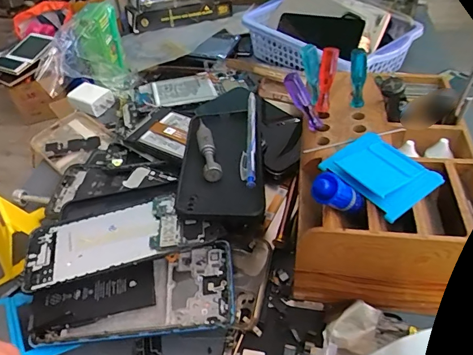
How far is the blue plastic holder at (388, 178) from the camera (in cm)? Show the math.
Endpoints: (318, 165), (444, 182)
Physical size: about 9.4 cm
Size in pixels = sqrt((444 - 318)^2 + (182 - 165)^2) = 127 px
Focal length: about 400 px
Distance = focal length * physical size / size in pixels = 400 * 9.4 / 127 = 29.6 cm
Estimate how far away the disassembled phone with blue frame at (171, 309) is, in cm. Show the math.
Endpoints: (30, 319), (233, 286)
Physical size: about 17.0 cm
Size in pixels = sqrt((233 - 30)^2 + (319 - 286)^2) = 206 px
Distance = focal length * physical size / size in pixels = 400 * 17.0 / 206 = 33.0 cm
